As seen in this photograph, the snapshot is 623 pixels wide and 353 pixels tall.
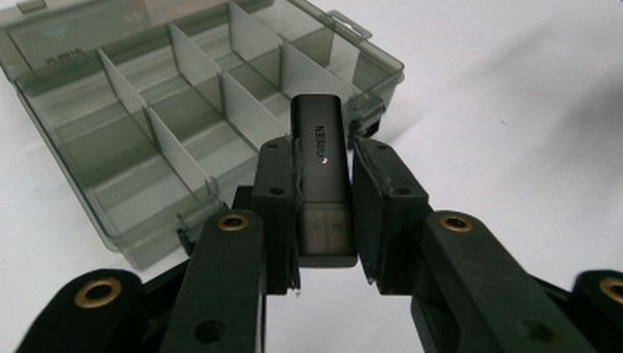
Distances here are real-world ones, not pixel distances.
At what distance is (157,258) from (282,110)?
130mm

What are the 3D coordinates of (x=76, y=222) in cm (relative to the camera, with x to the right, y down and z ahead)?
(-12.8, 2.5, 19.4)

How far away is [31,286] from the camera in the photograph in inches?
6.77

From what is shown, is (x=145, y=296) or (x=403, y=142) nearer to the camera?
(x=145, y=296)

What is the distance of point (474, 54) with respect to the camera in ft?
1.057

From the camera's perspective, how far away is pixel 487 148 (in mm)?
256

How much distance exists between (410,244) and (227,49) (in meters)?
0.252

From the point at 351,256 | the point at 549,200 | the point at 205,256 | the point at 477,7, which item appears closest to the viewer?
the point at 205,256

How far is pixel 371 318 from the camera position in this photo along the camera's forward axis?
181mm

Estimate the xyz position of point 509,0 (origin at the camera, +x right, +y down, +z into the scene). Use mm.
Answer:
(211, -187, 388)

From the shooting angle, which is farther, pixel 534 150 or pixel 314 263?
pixel 534 150

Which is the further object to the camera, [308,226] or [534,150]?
[534,150]

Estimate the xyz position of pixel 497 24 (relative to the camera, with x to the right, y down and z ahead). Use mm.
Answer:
(182, -148, 356)

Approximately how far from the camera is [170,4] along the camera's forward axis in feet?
1.042

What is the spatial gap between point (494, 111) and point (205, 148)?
0.215 metres

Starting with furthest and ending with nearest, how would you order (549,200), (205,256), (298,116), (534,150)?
(534,150)
(549,200)
(298,116)
(205,256)

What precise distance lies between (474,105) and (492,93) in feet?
0.084

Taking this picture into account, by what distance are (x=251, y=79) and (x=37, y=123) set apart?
122mm

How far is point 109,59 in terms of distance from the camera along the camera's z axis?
0.227 metres

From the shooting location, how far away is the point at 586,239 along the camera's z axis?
0.220 metres

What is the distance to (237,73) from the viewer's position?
22.5cm

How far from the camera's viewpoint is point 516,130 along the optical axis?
27.0cm

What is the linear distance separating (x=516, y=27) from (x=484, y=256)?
0.372 metres
